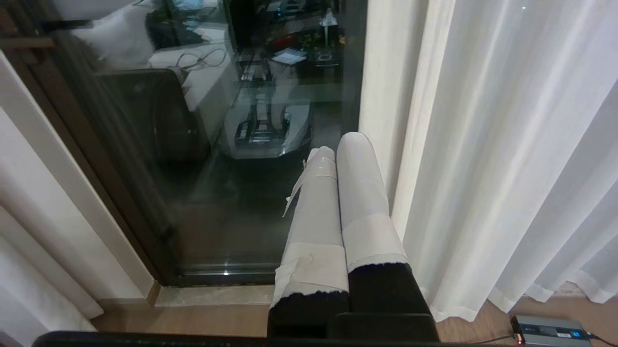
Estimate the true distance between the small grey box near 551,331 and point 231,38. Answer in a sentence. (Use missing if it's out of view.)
Going straight from the small grey box near 551,331 to point 231,38 covers 1.357 m.

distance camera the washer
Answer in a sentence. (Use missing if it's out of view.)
missing

